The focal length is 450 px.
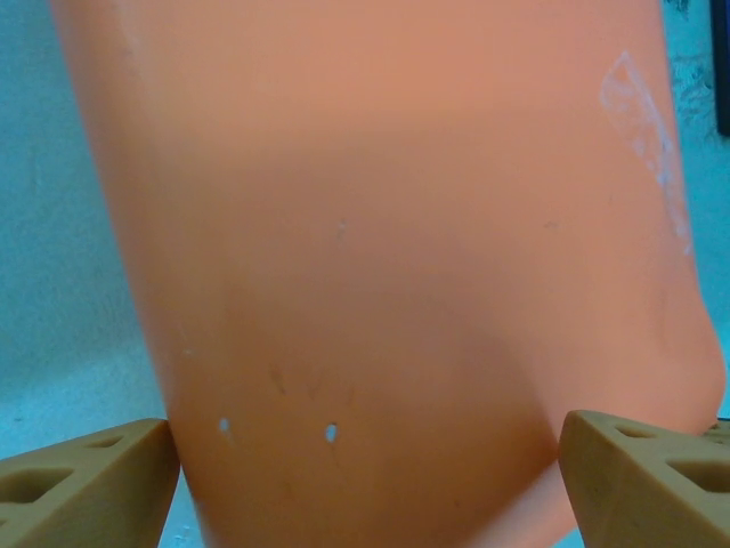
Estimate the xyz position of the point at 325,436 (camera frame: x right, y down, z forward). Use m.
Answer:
(-0.007, 0.031, 0.084)

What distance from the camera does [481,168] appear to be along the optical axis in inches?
3.82

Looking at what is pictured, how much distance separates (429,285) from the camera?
0.300 ft

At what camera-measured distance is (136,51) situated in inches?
2.93

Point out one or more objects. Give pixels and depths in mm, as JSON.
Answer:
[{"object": "paper", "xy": [399, 228], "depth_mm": 89}]

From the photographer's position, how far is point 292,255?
0.266 feet

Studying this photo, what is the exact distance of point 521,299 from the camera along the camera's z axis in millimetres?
101

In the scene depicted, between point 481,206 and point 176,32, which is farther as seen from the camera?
point 481,206

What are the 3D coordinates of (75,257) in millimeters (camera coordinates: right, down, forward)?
(-79, -4, 123)

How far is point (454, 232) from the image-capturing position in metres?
0.09

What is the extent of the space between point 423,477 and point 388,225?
0.173 feet

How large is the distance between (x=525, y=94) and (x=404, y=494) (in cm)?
9.2

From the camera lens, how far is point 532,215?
0.10 m

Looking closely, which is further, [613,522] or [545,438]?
[545,438]

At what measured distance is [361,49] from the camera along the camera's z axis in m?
0.09

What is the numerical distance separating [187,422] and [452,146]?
0.08 metres

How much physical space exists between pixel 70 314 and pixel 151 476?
0.06m
